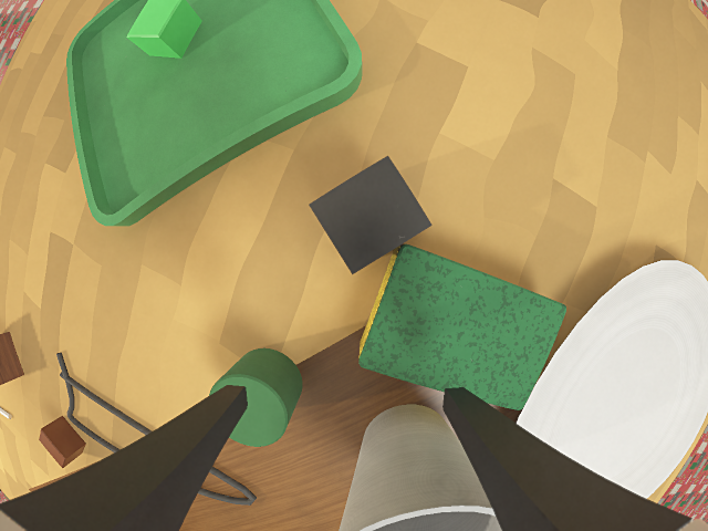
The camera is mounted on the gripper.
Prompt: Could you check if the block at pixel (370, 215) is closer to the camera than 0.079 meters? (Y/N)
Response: N.

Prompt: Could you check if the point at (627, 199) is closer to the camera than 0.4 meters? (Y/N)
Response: Y.

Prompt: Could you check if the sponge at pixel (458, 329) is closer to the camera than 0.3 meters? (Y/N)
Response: Y.

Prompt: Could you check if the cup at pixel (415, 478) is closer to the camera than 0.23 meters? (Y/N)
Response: Y.

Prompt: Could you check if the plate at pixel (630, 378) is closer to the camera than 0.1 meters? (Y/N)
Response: N.

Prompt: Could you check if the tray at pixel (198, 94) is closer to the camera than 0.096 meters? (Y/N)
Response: N.

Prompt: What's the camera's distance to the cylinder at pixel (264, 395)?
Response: About 0.144 meters.

